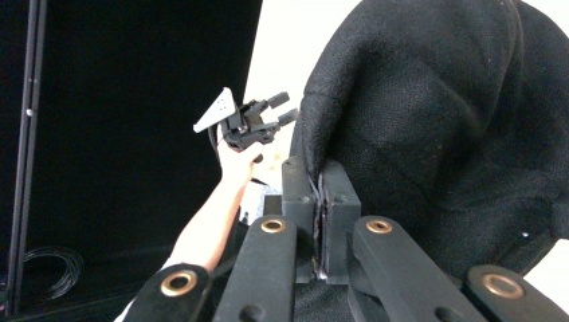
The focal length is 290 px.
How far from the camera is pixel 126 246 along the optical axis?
4.676 ft

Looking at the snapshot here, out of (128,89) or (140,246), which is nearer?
(128,89)

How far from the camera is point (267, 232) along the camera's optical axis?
0.071 metres

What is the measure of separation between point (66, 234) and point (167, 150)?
541 millimetres

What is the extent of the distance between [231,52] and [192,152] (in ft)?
1.692

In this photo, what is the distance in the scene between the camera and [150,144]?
131.2cm

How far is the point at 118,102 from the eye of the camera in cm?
117.5

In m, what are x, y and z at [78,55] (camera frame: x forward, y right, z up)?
(1.043, -0.741, 0.379)

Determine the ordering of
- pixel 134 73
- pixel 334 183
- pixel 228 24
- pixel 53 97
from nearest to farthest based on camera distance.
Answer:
pixel 334 183 → pixel 53 97 → pixel 134 73 → pixel 228 24

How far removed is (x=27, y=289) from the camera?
1.211 m

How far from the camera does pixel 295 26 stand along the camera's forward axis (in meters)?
0.612

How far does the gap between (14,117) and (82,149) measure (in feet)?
0.763

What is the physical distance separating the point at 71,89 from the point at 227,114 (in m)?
0.929

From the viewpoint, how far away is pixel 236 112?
49.7 cm

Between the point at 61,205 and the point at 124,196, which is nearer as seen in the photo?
the point at 61,205

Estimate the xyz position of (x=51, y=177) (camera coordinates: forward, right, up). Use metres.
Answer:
(1.127, -0.905, -0.067)

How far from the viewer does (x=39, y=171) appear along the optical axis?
43.12 inches
